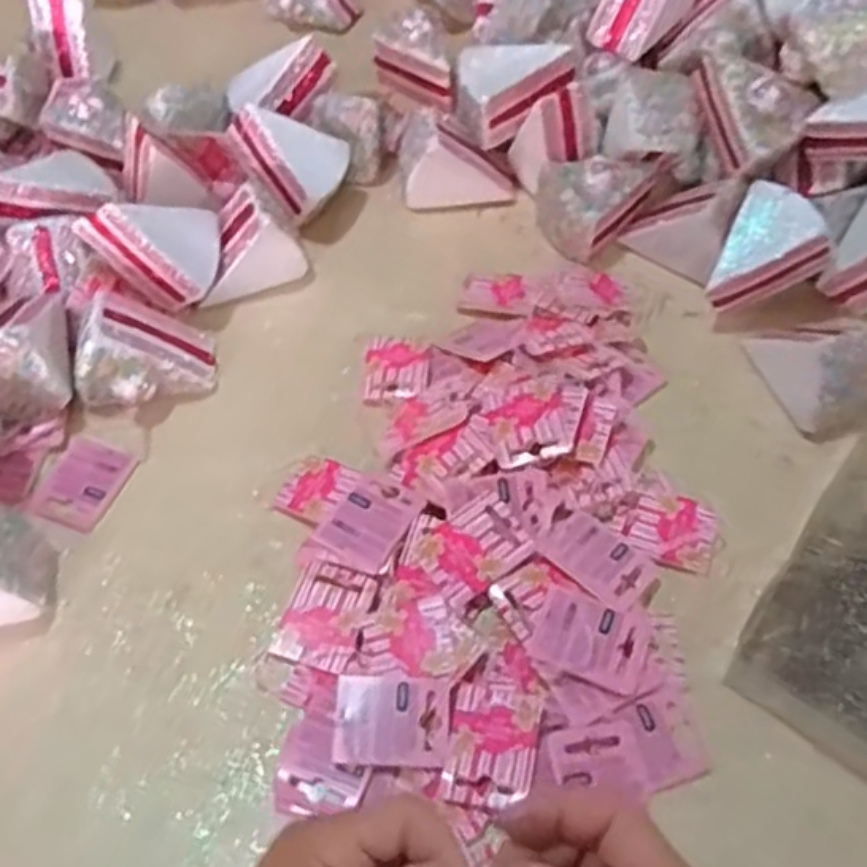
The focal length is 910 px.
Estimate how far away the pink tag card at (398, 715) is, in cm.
48.6
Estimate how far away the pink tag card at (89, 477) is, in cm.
58.9
